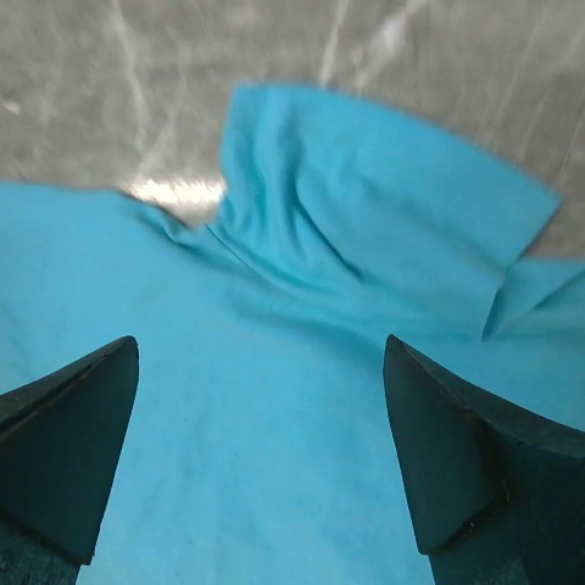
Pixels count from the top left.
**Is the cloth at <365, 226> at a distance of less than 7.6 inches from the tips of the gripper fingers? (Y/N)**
Y

